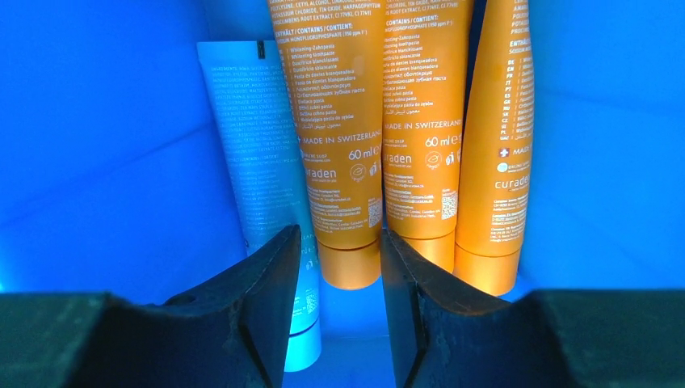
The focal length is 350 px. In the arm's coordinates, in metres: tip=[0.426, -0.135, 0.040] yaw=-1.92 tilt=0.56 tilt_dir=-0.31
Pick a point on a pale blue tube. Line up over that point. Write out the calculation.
Pale blue tube: pixel (241, 64)
Where the gripper would land: (337, 234)
Error right in the picture ≈ -0.034 m
Error up in the picture ≈ 0.069 m
Picture right, in the arm's axes = (cos(yaw), sin(yaw)) = (cos(-1.92), sin(-1.92)) = (-0.342, -0.940)
Picture up, in the arm's axes = (-sin(yaw), cos(yaw)) = (0.940, -0.342)
Move = error right × picture right + error up × picture up = -0.034 × (-0.342, -0.940) + 0.069 × (0.940, -0.342) = (0.076, 0.008) m
Target = tip + move = (0.426, -0.135) + (0.076, 0.008) = (0.502, -0.127) m
Length of the move = √(0.076² + 0.008²) = 0.076 m
Lined up before moving (within 0.02 m)? 0.076 ≥ 0.02, so no
